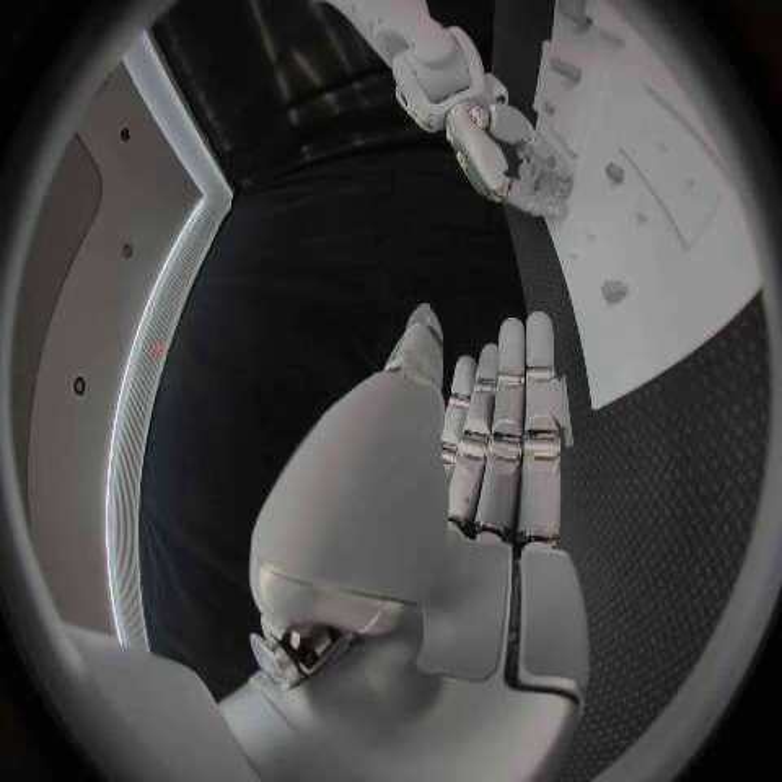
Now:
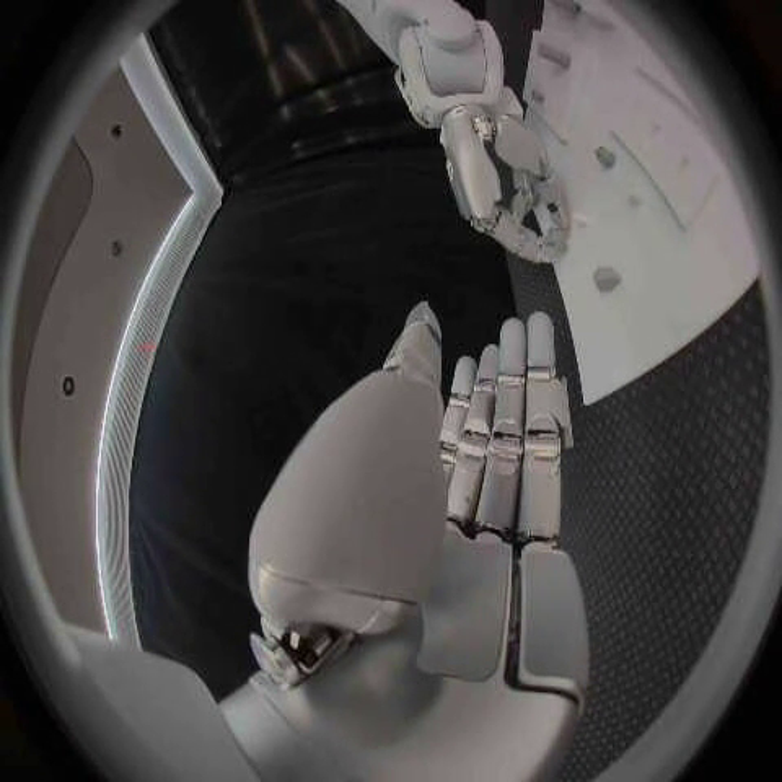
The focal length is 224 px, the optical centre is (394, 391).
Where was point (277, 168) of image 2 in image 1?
[286, 171]
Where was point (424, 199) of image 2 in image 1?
[433, 202]
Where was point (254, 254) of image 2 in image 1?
[265, 257]
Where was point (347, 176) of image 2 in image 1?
[356, 179]
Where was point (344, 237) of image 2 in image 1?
[354, 240]
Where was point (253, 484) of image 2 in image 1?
[264, 484]
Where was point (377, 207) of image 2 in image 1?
[386, 211]
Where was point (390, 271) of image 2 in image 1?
[400, 274]
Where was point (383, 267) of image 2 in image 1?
[393, 271]
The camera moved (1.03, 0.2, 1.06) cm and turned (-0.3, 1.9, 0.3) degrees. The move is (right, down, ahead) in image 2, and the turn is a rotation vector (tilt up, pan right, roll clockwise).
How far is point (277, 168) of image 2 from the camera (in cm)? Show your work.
Same point in image 1: (286, 171)
Lens distortion: too large to triangulate
Depth by eye ≈ 130.7 cm
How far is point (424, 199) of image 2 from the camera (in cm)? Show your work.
Same point in image 1: (433, 202)
Lens distortion: too large to triangulate
Depth by eye ≈ 96.4 cm
